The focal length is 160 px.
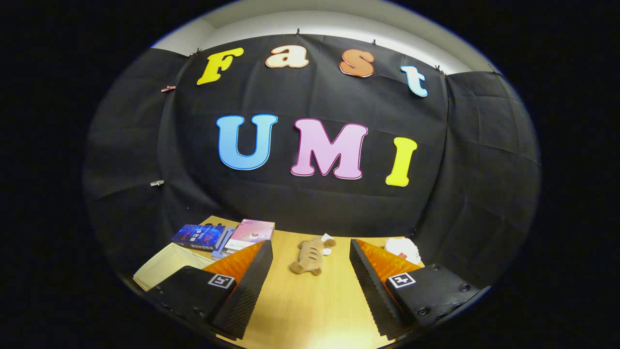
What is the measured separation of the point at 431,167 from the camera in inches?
31.58

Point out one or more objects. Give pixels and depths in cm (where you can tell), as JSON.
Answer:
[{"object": "pink book", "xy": [252, 232], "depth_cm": 59.4}, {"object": "blue book", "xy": [198, 236], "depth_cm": 51.9}, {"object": "black cloth wall", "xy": [310, 203], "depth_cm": 82.1}, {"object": "brown plush toy", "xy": [310, 258], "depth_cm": 52.6}, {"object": "wooden table", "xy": [300, 305]}, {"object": "cream-coloured box", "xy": [164, 264]}]

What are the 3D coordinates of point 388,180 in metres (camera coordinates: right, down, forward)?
(0.403, 0.000, 0.811)

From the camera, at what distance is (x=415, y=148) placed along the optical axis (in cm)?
76.1

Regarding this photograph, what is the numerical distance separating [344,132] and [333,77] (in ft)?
1.135

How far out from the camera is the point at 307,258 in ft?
1.716

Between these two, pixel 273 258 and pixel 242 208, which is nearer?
pixel 273 258

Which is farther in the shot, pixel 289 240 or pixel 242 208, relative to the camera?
pixel 242 208

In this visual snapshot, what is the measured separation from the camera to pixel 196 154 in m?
0.740

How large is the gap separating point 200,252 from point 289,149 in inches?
27.09

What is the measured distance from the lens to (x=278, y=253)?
1.996 feet

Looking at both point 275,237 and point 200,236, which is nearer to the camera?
point 200,236

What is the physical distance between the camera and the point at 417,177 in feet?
2.671

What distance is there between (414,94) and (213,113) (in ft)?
3.795

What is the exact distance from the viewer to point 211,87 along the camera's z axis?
24.79 inches

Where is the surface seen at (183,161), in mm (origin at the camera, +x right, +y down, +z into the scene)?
(-834, -138, 746)

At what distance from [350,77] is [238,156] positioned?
748 mm

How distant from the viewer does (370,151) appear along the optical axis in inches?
29.93
